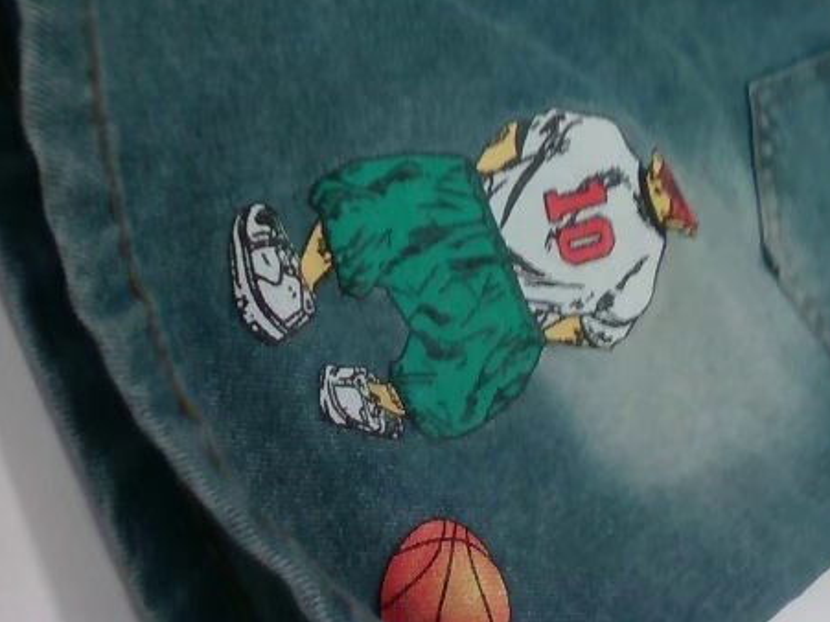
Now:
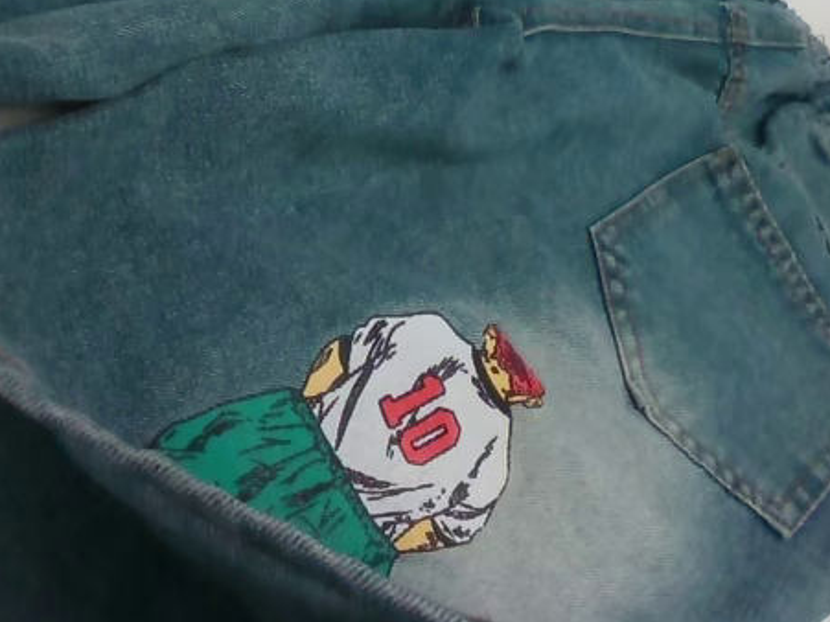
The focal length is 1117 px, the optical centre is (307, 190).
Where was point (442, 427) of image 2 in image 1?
[598, 234]
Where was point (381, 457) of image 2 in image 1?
[540, 247]
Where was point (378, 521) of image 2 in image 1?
[531, 306]
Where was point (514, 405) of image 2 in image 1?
[669, 230]
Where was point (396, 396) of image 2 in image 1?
[561, 193]
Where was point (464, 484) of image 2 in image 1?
[611, 294]
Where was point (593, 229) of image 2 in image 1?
[751, 86]
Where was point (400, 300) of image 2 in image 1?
[580, 99]
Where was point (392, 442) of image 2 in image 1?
[551, 236]
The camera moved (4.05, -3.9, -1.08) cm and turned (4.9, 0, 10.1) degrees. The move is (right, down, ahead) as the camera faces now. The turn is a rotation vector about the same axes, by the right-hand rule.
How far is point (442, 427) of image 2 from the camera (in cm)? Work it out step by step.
In image 1: (598, 234)
Lens distortion: small
Corrected for the turn = (598, 234) rotated by (-4.9, 0, -10.1) degrees = (611, 278)
Disparity in x = 611 − 442 = 169 px
Pixels from centre = 611 − 307 = 304 px
Depth = (focal length × move right − pixels from centre × move ahead) ÷ disparity = (1117 × 4.05 − 304 × (-1.08)) ÷ 169 = (4523.85 − (-328.32)) ÷ 169 = 4852.17 ÷ 169 = 28.7 cm
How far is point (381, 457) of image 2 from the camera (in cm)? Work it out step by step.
In image 1: (540, 247)
Lens distortion: small
Corrected for the turn = (540, 247) rotated by (-4.9, 0, -10.1) degrees = (556, 301)
Disparity in x = 556 − 381 = 175 px
Pixels from centre = 556 − 307 = 249 px
Depth = (focal length × move right − pixels from centre × move ahead) ÷ disparity = (1117 × 4.05 − 249 × (-1.08)) ÷ 175 = (4523.85 − (-268.92)) ÷ 175 = 4792.77 ÷ 175 = 27.4 cm
